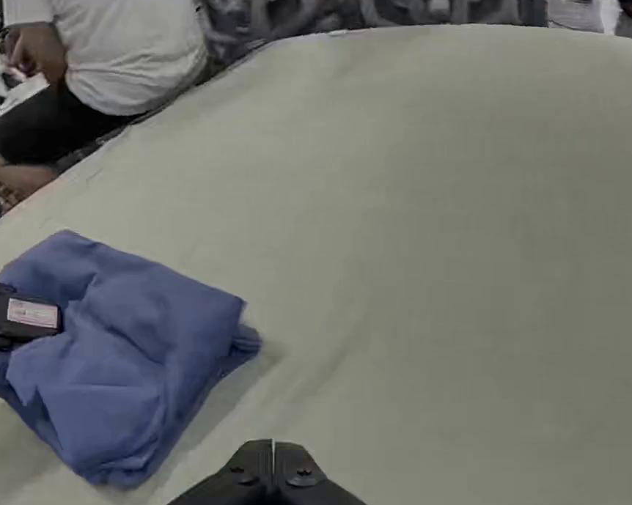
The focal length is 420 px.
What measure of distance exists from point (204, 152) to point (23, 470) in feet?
1.576

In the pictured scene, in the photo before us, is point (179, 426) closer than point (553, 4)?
Yes

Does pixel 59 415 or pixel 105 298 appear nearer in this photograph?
pixel 59 415

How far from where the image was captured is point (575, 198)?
32.8cm

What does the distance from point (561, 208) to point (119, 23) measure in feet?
3.113

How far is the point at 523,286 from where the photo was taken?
276 millimetres

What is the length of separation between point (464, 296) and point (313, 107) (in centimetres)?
43.5

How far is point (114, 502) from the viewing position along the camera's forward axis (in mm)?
212

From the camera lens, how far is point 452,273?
301mm

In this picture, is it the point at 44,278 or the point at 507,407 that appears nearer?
the point at 507,407

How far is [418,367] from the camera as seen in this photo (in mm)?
249

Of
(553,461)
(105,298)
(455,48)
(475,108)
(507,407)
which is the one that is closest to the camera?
(553,461)

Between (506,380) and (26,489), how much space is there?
33.8 cm

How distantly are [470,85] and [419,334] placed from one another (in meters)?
0.442

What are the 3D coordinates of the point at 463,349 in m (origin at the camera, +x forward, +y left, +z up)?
(0.251, -0.094, -0.061)

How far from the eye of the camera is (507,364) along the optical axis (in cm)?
23.4

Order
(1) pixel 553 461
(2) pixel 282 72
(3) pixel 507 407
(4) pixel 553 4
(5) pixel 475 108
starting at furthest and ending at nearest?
(4) pixel 553 4 → (2) pixel 282 72 → (5) pixel 475 108 → (3) pixel 507 407 → (1) pixel 553 461

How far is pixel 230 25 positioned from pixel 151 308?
1.215 meters

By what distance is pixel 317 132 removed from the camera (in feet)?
1.778

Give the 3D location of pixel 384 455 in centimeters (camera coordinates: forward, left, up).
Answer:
(21.1, -3.9, -11.1)

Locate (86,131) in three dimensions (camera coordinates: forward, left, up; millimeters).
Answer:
(922, 576, 312)

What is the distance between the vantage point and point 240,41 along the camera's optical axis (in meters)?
1.229

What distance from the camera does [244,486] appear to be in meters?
0.083
